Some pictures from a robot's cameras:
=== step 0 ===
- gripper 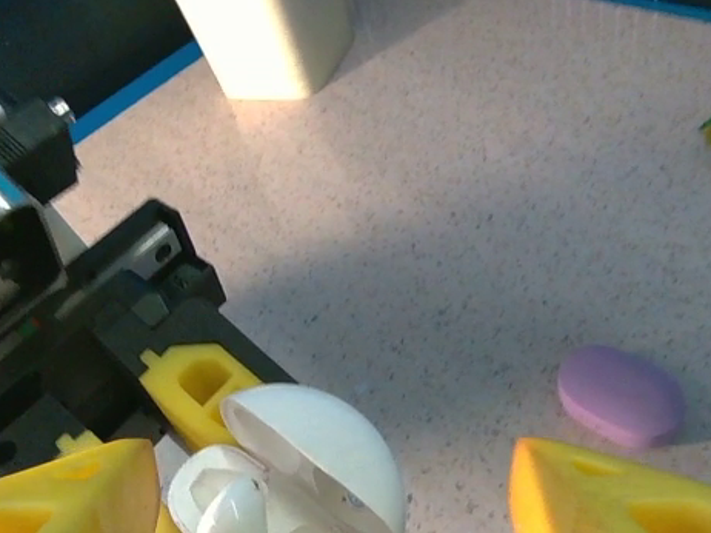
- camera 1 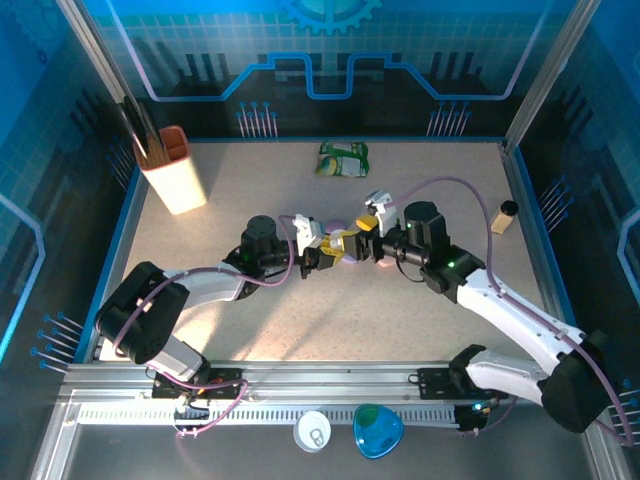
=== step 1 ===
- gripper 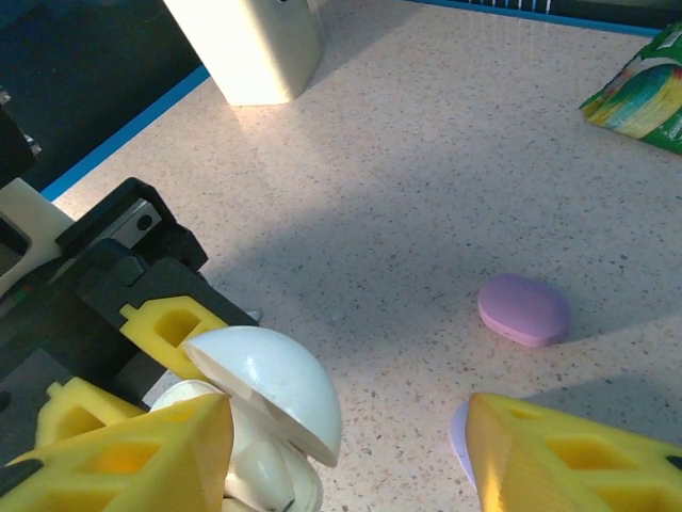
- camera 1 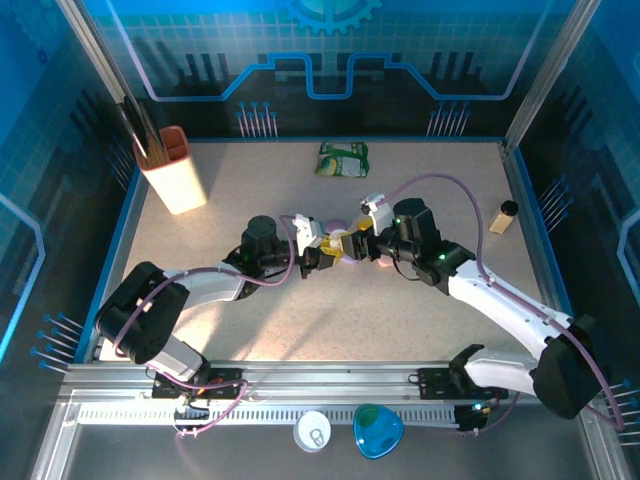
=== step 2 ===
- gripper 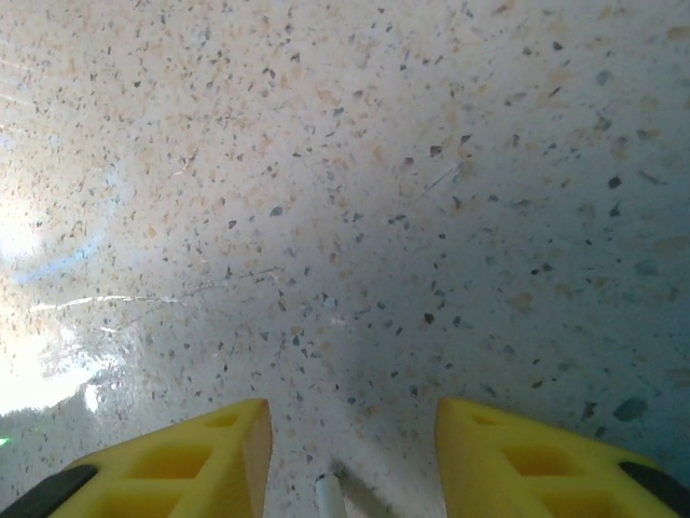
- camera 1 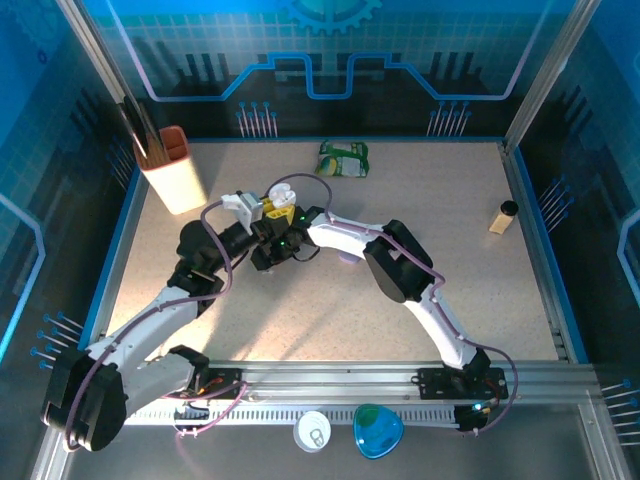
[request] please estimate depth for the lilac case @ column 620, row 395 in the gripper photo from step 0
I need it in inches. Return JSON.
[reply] {"estimate_in": 11.9}
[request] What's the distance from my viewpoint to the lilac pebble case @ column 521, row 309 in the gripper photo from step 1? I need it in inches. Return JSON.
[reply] {"estimate_in": 10.8}
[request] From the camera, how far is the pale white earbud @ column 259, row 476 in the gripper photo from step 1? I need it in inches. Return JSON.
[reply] {"estimate_in": 3.7}
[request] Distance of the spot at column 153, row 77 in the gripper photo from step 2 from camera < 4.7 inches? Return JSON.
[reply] {"estimate": false}
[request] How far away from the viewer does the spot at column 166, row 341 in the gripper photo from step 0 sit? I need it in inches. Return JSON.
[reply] {"estimate_in": 5.8}
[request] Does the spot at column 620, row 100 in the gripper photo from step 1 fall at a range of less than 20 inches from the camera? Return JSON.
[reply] {"estimate": true}
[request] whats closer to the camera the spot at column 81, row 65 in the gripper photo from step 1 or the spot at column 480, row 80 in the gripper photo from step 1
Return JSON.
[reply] {"estimate": "spot at column 480, row 80 in the gripper photo from step 1"}
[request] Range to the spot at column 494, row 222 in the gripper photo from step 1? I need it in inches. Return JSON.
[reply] {"estimate_in": 13.7}
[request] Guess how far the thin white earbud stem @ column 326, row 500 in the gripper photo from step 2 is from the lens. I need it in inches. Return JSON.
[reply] {"estimate_in": 4.3}
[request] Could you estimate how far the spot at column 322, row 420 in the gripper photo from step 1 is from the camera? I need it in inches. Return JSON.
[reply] {"estimate_in": 3.6}
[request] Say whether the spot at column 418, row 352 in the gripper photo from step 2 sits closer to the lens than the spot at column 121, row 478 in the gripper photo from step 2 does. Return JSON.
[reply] {"estimate": false}
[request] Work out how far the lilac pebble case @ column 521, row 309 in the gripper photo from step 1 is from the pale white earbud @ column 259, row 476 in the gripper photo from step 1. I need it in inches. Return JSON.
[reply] {"estimate_in": 9.0}
